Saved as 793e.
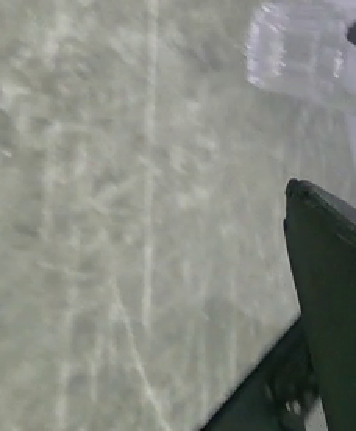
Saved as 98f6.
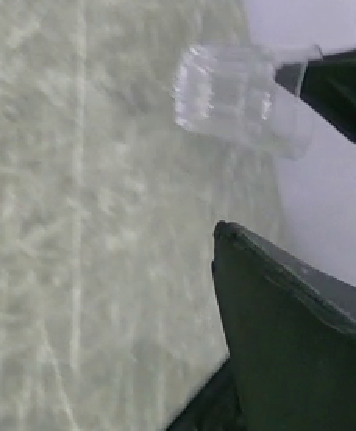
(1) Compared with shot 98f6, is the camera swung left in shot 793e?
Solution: yes
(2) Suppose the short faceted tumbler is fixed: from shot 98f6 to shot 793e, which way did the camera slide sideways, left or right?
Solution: left
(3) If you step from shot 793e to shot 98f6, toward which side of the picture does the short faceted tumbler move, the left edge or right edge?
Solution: left edge
